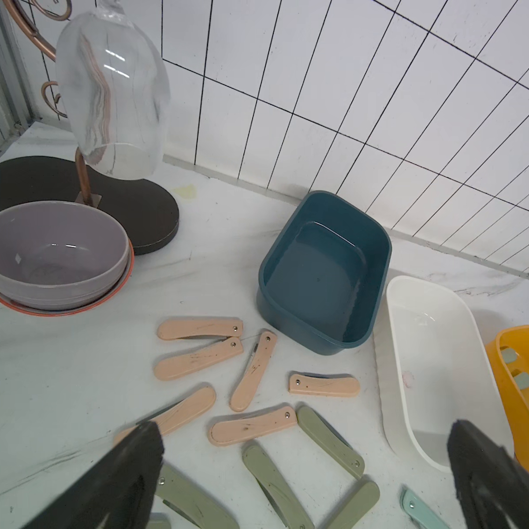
Question: The grey ceramic bowl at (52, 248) on the left side of the tool?
Answer: yes

Question: From the tips of the fingers, how far forward along the approach axis is the grey ceramic bowl in centimeters? Roughly is fine.
Answer: ~22 cm

